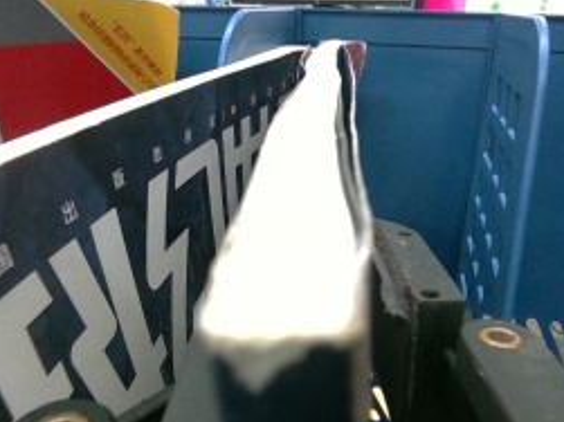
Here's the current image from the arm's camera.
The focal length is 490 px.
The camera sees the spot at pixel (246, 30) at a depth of 5.9 inches.
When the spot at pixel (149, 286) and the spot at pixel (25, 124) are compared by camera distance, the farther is the spot at pixel (25, 124).
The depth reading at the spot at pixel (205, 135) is 4.3 inches.
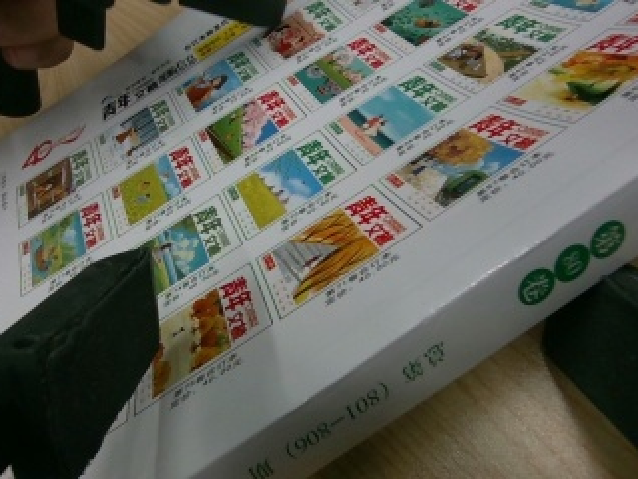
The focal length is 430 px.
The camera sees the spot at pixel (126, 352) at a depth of 2.8 inches.
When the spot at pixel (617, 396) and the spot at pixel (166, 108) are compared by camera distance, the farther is the spot at pixel (166, 108).
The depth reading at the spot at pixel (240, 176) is 5.0 inches.
